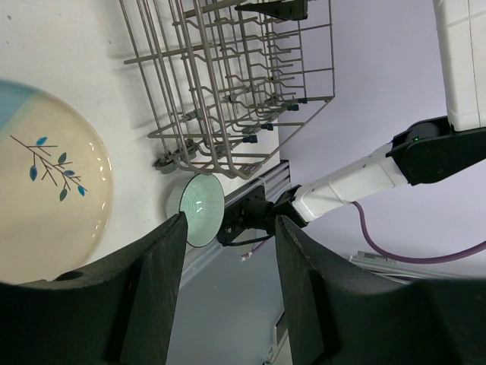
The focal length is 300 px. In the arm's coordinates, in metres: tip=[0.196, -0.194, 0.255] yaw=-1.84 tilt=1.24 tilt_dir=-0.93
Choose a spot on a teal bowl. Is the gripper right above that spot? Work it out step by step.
Teal bowl: pixel (195, 220)
Going straight down, the gripper lands at: (5, 196)
Error right in the image ≈ 0.249 m
Error up in the image ≈ -0.054 m
Image right, in the arm's axes = (cos(yaw), sin(yaw)) = (cos(-1.84), sin(-1.84)) = (-0.266, -0.964)
Image up, in the arm's axes = (-sin(yaw), cos(yaw)) = (0.964, -0.266)
Move = error right * image right + error up * image up = 0.249 * (-0.266, -0.964) + (-0.054) * (0.964, -0.266) = (-0.118, -0.226) m
Goal = tip + move = (0.196, -0.194) + (-0.118, -0.226) = (0.078, -0.420) m
Length of the move = sqrt((-0.118)^2 + (-0.226)^2) = 0.255 m
Lined up (within 0.02 m)? 0.255 >= 0.02, so no
